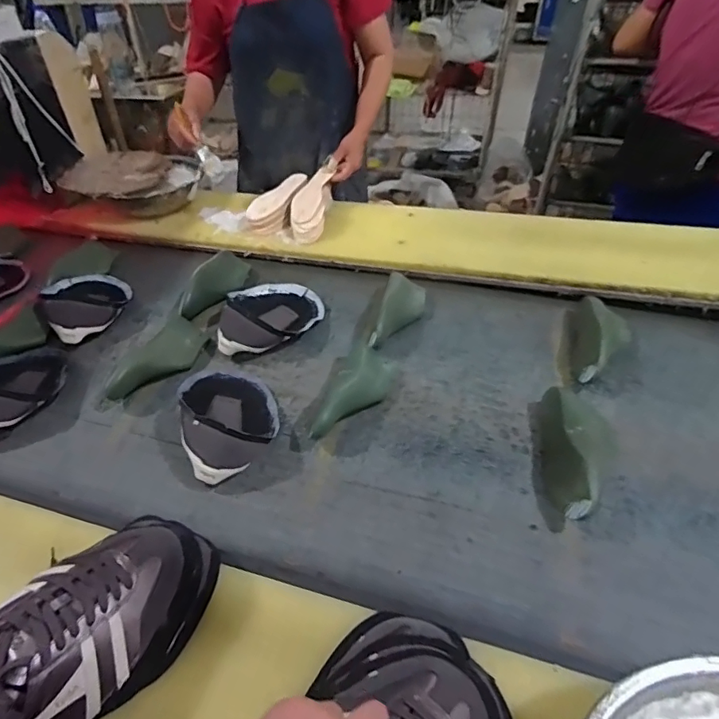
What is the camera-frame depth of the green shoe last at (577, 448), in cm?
74.0
